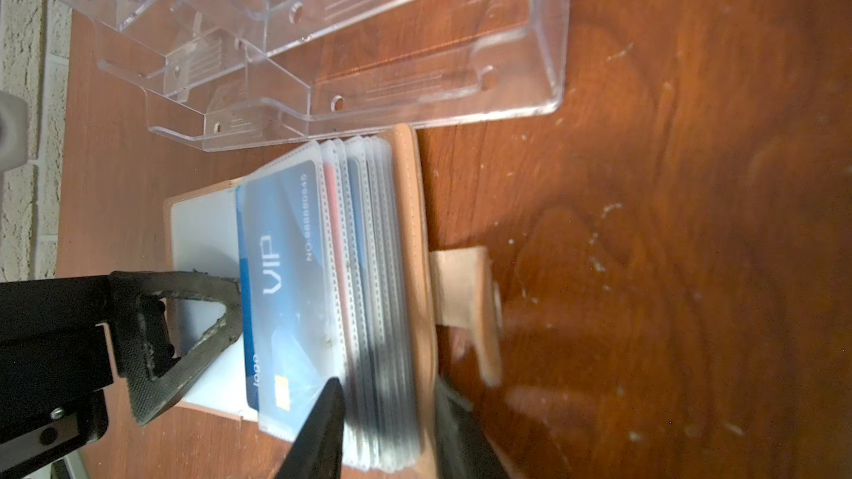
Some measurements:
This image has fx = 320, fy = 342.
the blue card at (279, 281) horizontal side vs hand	left
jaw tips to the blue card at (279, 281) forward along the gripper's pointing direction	18 millimetres
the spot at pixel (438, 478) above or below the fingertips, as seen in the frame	below
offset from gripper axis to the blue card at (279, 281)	left 36 millimetres / up 26 millimetres
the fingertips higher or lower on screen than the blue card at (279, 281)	lower
